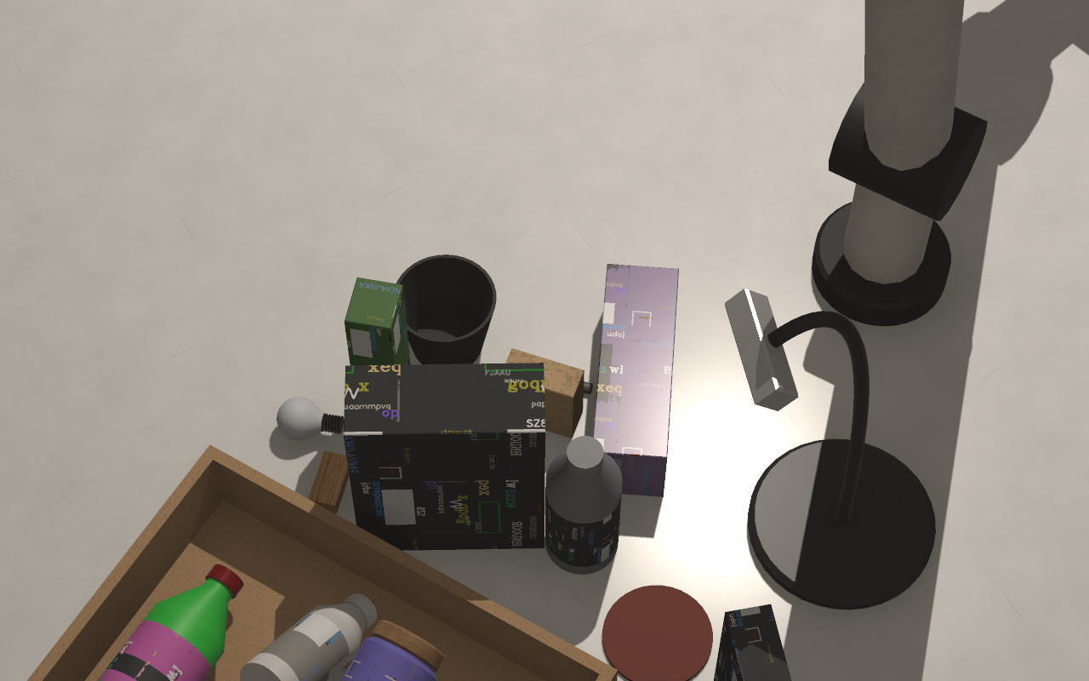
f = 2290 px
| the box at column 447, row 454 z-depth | 183 cm |
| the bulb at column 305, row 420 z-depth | 200 cm |
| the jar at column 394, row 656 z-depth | 179 cm |
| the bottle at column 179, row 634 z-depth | 185 cm |
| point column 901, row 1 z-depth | 163 cm |
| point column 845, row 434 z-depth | 204 cm |
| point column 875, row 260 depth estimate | 205 cm |
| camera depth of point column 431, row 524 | 193 cm |
